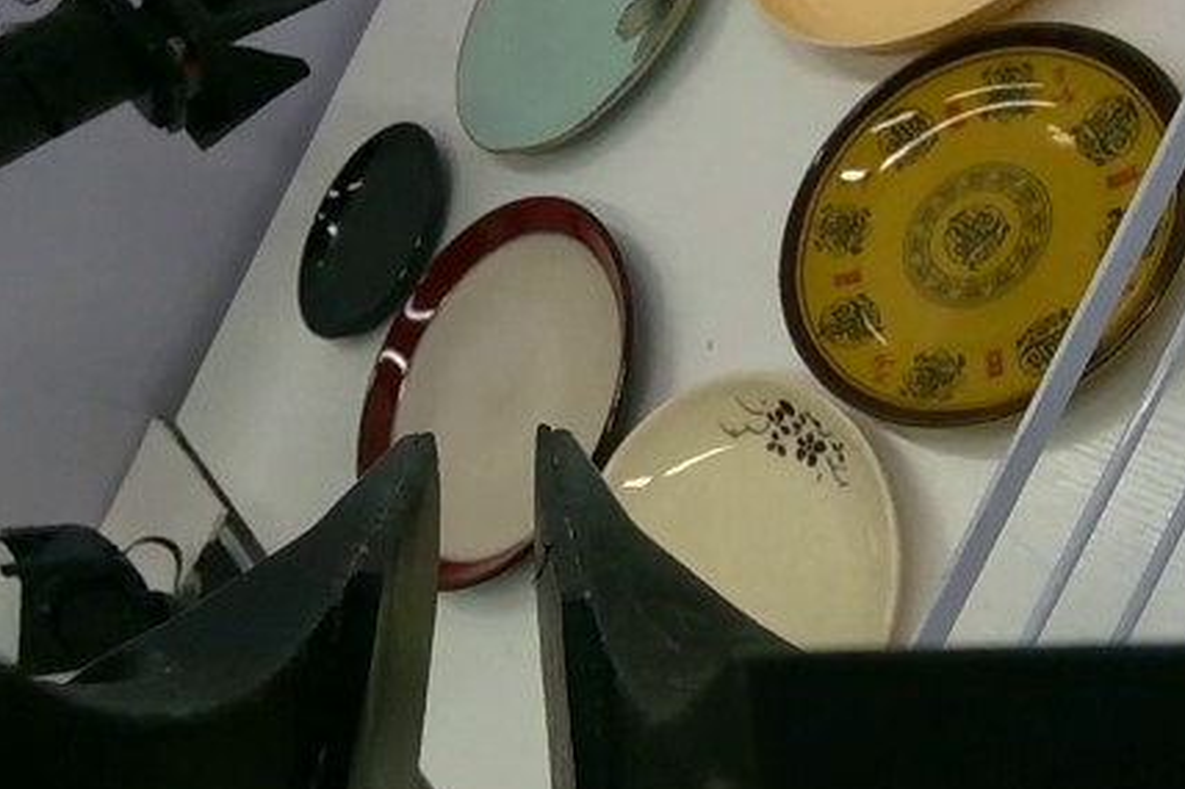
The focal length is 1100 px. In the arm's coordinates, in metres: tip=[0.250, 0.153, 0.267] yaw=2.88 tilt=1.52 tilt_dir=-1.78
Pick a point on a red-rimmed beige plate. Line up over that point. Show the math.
Red-rimmed beige plate: at (510, 339)
Spot straight below the gripper: (1175, 753)
Gap right in the picture ~ -0.248 m
Gap up in the picture ~ 0.251 m
Picture right, in the arm's axes = (cos(yaw), sin(yaw)) = (cos(2.88), sin(2.88)) = (-0.966, 0.259)
Picture up, in the arm's axes = (-sin(yaw), cos(yaw)) = (-0.259, -0.966)
Move = gap right * picture right + gap up * picture up = -0.248 * (-0.966, 0.259) + 0.251 * (-0.259, -0.966) = (0.175, -0.307) m
Target = tip + move = (0.250, 0.153) + (0.175, -0.307) = (0.425, -0.154) m
Length of the move = sqrt(0.175**2 + (-0.307)**2) = 0.353 m
Lined up to begin with (within 0.02 m)? 0.353 >= 0.02, so no
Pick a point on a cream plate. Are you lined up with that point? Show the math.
Cream plate: at (746, 477)
Spot straight below the gripper: (1175, 753)
Gap right in the picture ~ -0.119 m
Gap up in the picture ~ 0.124 m
Picture right, in the arm's axes = (cos(yaw), sin(yaw)) = (cos(2.88), sin(2.88)) = (-0.966, 0.259)
Picture up, in the arm's axes = (-sin(yaw), cos(yaw)) = (-0.259, -0.966)
Move = gap right * picture right + gap up * picture up = -0.119 * (-0.966, 0.259) + 0.124 * (-0.259, -0.966) = (0.083, -0.151) m
Target = tip + move = (0.250, 0.153) + (0.083, -0.151) = (0.333, 0.002) m
Length of the move = sqrt(0.083**2 + (-0.151)**2) = 0.172 m
Lined up (within 0.02 m)? 0.172 >= 0.02, so no
